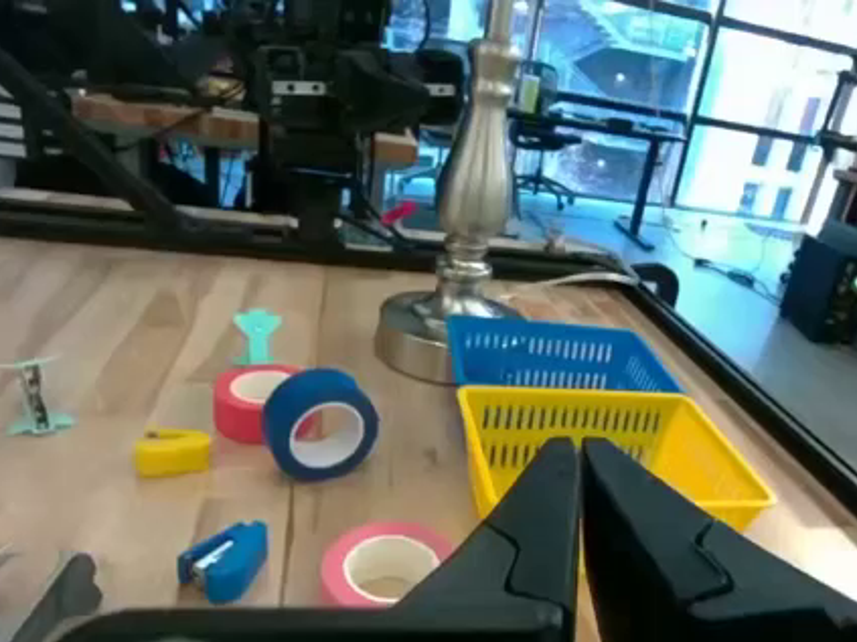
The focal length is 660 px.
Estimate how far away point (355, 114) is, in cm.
51.2
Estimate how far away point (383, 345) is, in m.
0.53
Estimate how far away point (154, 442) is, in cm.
35.8
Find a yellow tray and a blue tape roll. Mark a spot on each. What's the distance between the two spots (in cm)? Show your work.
Yellow tray: at (651, 424), depth ≈ 42.7 cm
Blue tape roll: at (319, 391), depth ≈ 35.8 cm
Offset across the image ≈ 19.4 cm
Depth offset = 42.7 − 35.8 = 6.9 cm
Straight-line distance = √(offset across the image² + depth offset²) = √(19.4² + 6.9²) = 20.6 cm
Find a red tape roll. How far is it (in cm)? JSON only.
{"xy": [242, 387], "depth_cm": 41.9}
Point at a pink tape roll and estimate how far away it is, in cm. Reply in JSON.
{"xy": [385, 553], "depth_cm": 31.0}
